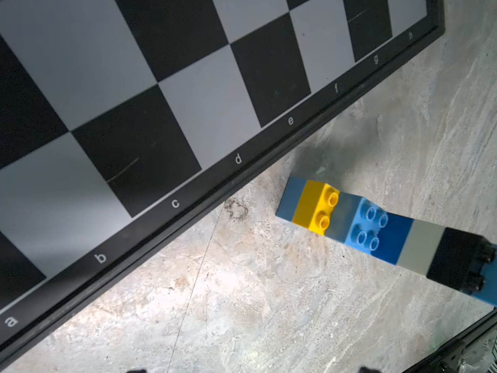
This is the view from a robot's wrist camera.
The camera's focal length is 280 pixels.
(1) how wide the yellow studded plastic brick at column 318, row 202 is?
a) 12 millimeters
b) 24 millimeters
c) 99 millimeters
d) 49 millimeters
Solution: b)
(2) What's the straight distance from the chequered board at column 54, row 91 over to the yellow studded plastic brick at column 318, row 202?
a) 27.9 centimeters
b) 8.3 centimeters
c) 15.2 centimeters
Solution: c)
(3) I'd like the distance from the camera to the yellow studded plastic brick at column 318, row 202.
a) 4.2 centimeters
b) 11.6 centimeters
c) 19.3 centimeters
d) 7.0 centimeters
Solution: c)
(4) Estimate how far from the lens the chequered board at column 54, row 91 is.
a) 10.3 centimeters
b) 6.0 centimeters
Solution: a)
